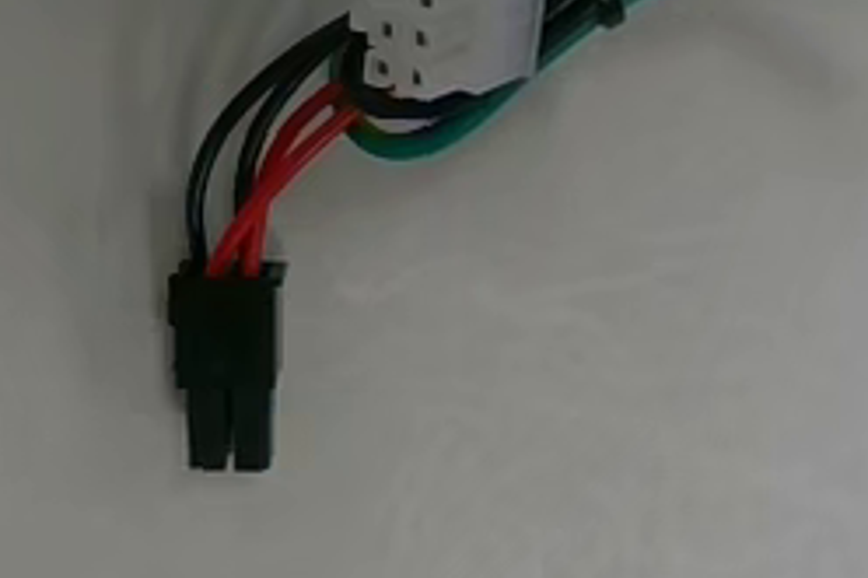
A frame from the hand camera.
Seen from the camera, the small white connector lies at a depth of 14.0 cm.
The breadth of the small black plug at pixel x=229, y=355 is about 1.3 cm.
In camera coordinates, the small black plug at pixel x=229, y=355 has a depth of 17.2 cm.
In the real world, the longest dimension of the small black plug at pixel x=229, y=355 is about 2.5 cm.
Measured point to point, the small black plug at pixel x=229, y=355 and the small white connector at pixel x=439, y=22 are 5.5 cm apart.
